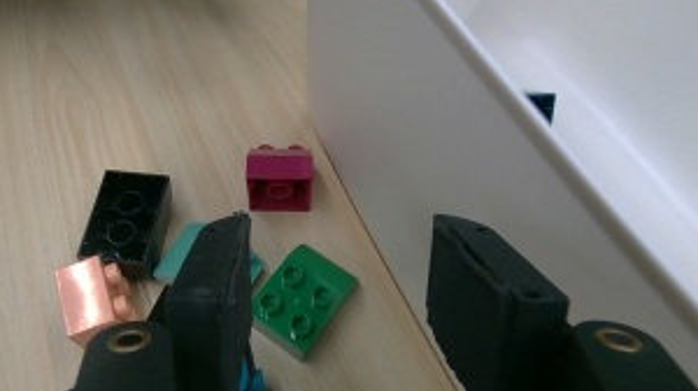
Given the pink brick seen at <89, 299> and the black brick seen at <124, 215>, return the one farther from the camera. the black brick
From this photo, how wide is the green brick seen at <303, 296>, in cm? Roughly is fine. 3 cm
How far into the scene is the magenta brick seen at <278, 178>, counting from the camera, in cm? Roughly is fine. 24 cm
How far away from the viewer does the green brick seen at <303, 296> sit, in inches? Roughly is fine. 9 in
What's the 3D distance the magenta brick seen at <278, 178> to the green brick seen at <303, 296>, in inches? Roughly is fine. 2 in
